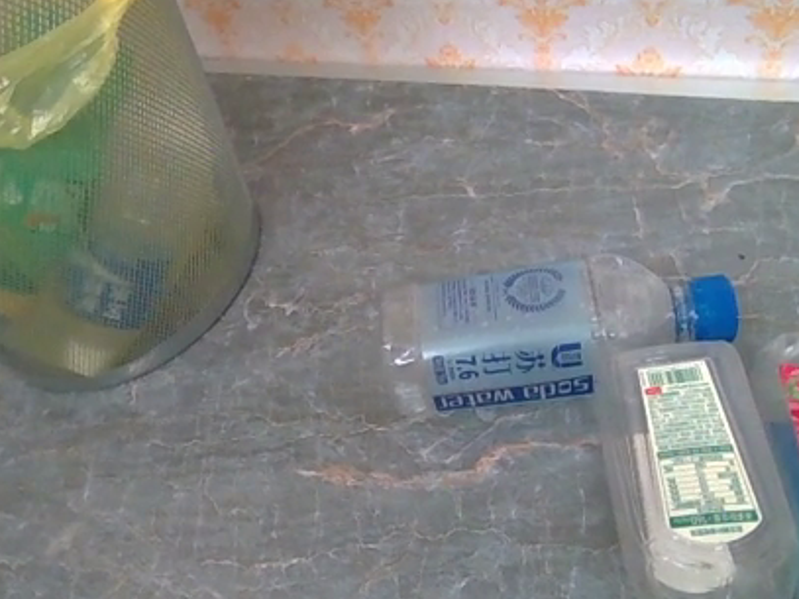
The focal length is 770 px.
Find the true width of the green-and-white label. Answer in a sentence. Edge to edge, the green-and-white label spans 30 millimetres.
how far away is the green-and-white label from the camera in this shot
Answer in a sentence. Relative to the camera, the green-and-white label sits at a depth of 288 millimetres.
